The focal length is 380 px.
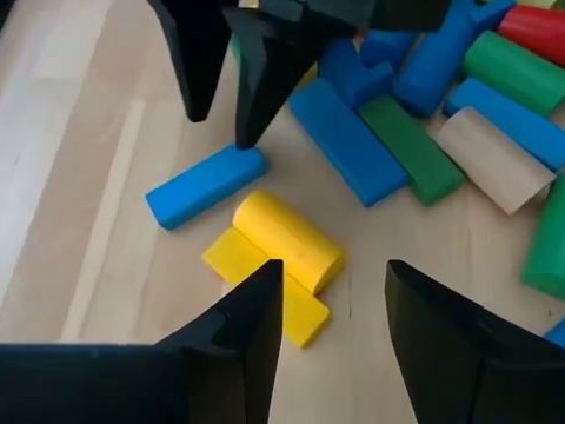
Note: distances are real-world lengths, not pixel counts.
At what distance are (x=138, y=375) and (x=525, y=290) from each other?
217 mm

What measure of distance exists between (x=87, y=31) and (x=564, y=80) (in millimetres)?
356

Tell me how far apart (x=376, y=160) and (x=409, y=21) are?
0.109m

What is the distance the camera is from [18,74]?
0.320m

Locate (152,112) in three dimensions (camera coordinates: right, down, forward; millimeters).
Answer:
(-95, -73, 282)

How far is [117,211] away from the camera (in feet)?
0.835

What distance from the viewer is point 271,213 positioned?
0.206 meters

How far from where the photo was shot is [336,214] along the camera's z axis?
0.230 metres

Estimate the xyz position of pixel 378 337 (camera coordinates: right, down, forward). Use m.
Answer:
(0.051, 0.067, 0.200)

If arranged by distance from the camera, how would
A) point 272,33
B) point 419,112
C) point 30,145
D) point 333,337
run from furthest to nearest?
point 30,145, point 419,112, point 333,337, point 272,33

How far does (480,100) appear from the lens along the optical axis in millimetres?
228

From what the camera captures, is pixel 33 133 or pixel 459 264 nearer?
pixel 459 264

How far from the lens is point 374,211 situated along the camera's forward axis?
0.227m

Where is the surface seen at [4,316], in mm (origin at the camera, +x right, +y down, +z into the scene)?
(-173, 65, 238)

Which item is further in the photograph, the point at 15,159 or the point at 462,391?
the point at 15,159

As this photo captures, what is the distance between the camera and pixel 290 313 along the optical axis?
19.5cm

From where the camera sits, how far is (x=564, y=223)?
0.185 m

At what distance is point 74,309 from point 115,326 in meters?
0.031

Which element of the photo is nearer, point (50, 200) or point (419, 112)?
point (419, 112)

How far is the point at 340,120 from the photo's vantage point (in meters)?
0.238

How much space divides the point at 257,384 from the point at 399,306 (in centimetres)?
4.1

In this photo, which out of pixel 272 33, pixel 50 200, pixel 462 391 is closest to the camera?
pixel 462 391
